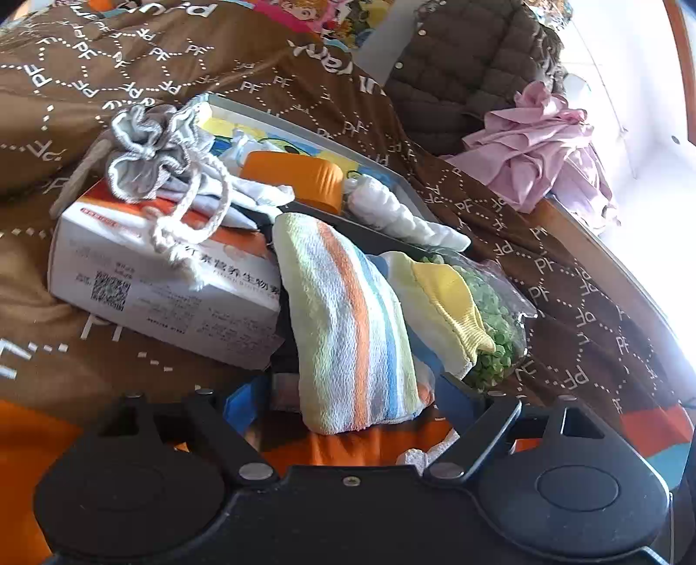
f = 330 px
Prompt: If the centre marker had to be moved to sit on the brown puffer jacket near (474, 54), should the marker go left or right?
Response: right

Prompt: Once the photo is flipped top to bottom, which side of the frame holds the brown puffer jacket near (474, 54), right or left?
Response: right

